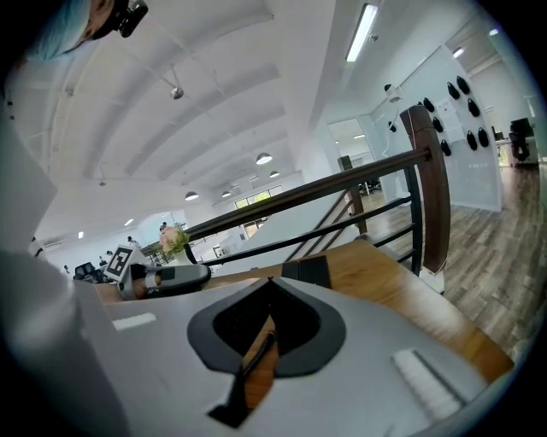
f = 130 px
Can you measure the telephone at (305,271) to the spot at (307,110)?
Options: 24 feet | 9 feet | 6 feet | 15 feet
9 feet
camera to the telephone at (305,271) distance pls
No need to be exact.
1 foot.
The spot at (267,122) or the spot at (381,224): which one is nearer the camera?
Options: the spot at (267,122) | the spot at (381,224)
the spot at (381,224)
Taking the spot at (299,208) as the closer one, how much farther is the spot at (285,120)?
Options: 3 feet | 2 feet | 6 feet
6 feet
Estimate how far from the lens the spot at (377,210) is.
Options: 2 feet | 3 feet
2 feet
Q: distance between the spot at (299,208) and the spot at (267,122)?
Options: 12 feet | 22 feet
12 feet
